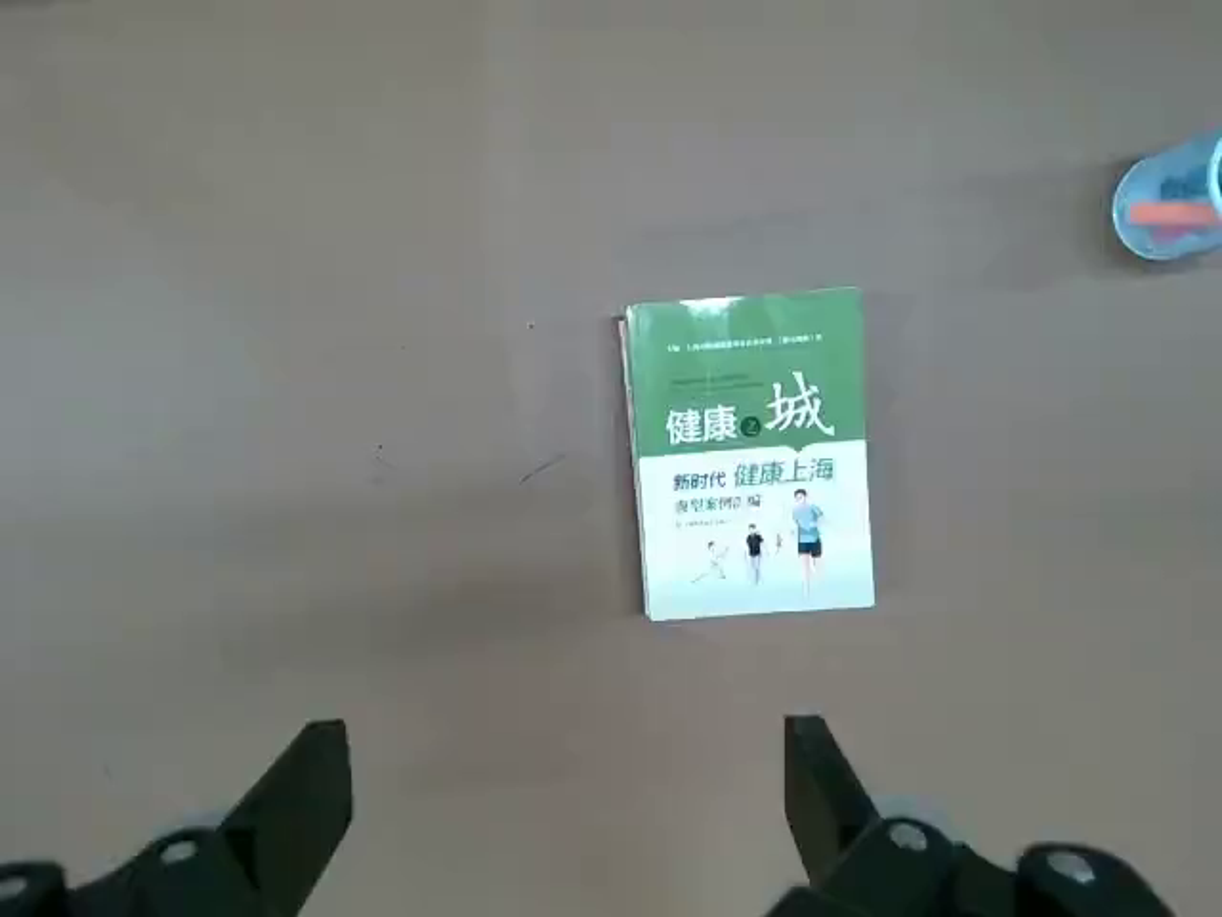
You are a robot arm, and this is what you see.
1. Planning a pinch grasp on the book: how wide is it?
6.8 inches.
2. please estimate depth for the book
21.6 inches.
